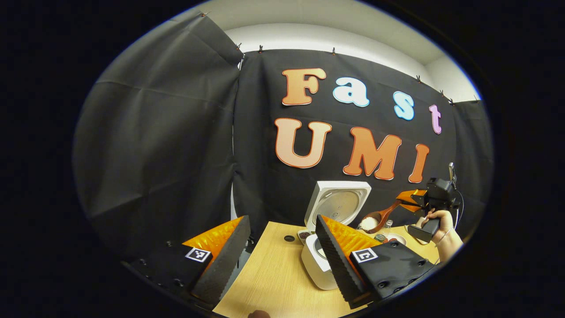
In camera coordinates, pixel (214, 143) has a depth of 72.5 centimeters.
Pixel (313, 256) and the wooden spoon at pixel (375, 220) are 24.5 centimeters apart.
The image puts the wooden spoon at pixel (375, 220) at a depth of 32.8 centimeters.
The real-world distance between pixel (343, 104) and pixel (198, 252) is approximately 92.0 centimeters.
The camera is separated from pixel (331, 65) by 71.2 centimeters.
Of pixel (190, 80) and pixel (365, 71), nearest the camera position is pixel (190, 80).
